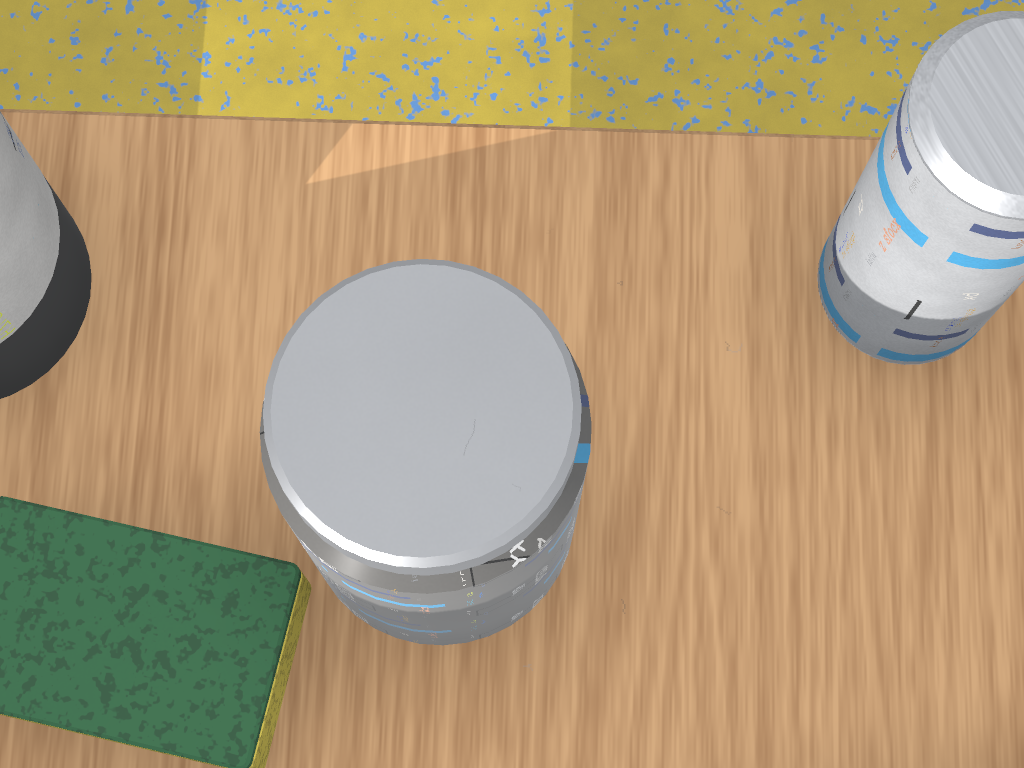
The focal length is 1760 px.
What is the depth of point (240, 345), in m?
0.54
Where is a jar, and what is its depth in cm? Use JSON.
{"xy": [428, 447], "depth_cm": 39.4}
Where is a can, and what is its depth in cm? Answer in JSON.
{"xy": [937, 204], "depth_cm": 42.0}
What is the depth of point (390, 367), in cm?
39.9
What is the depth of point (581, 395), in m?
0.42
